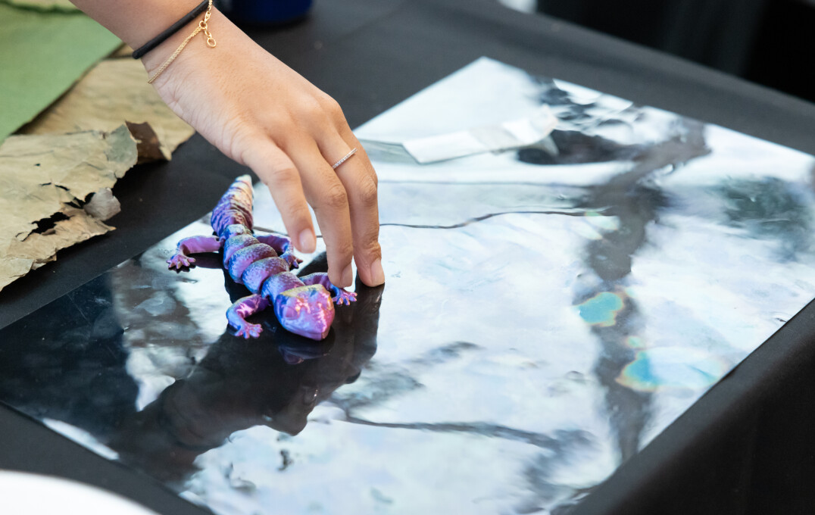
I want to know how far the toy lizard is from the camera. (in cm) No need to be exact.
roughly 53 centimetres
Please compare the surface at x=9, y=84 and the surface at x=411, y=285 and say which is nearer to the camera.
the surface at x=411, y=285
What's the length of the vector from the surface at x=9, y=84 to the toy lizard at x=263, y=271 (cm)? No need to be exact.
roughly 24 centimetres
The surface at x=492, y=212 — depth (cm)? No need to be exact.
roughly 59 centimetres
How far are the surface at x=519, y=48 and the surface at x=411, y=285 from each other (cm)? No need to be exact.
roughly 25 centimetres
